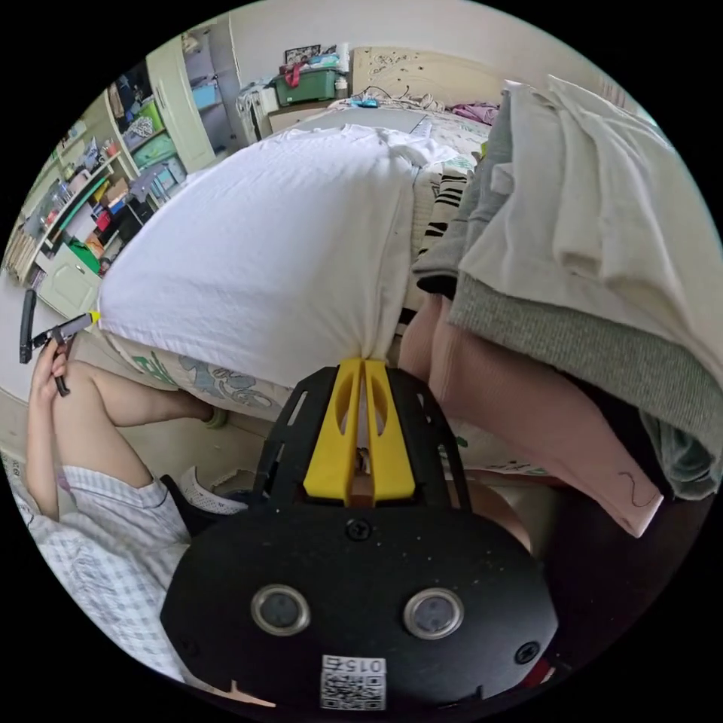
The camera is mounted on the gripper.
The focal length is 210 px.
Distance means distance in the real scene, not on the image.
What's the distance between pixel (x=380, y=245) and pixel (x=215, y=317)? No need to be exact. 19 centimetres
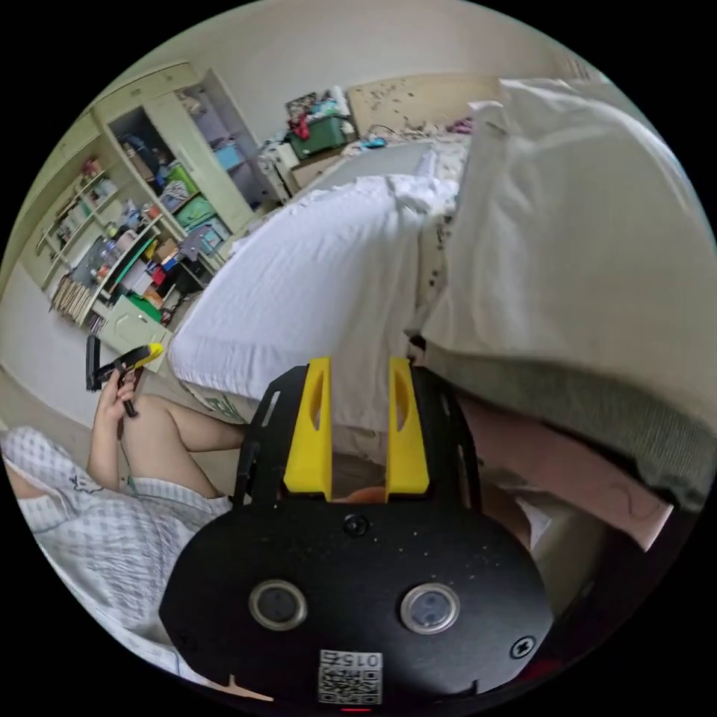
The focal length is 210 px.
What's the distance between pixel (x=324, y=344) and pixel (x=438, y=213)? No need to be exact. 37 centimetres
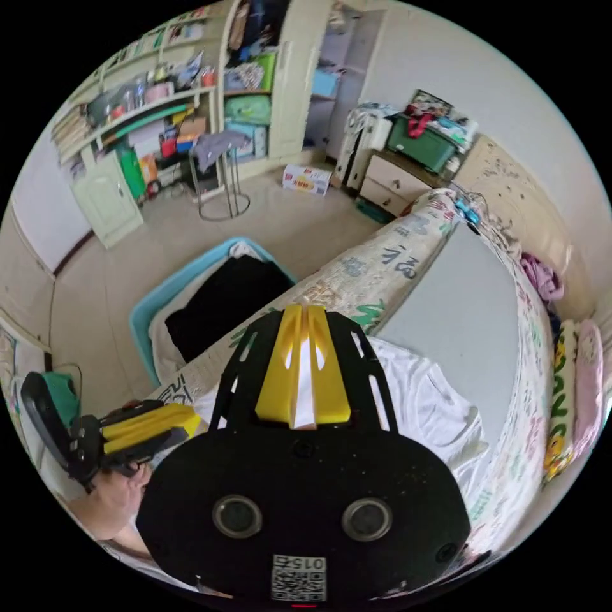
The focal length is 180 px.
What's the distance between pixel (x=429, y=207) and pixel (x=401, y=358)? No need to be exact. 87 centimetres
